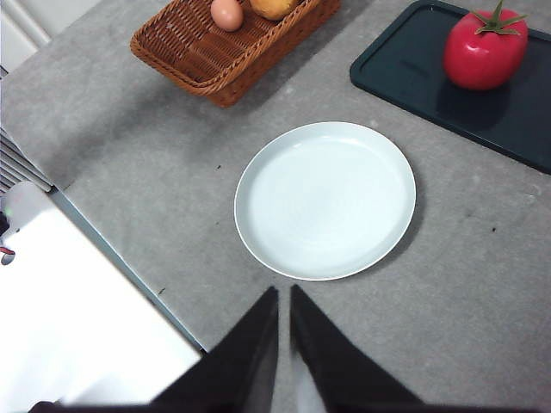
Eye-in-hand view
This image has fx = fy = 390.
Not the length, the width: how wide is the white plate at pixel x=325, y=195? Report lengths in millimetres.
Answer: It's about 183 millimetres across.
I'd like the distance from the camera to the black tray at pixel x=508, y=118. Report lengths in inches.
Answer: 15.6 inches from the camera.
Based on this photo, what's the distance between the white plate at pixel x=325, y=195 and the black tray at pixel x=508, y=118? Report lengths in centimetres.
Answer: roughly 20.1 centimetres
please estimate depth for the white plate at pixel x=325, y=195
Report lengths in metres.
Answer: Estimated at 0.410 metres.
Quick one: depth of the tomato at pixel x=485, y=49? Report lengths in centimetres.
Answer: Around 37.2 centimetres.
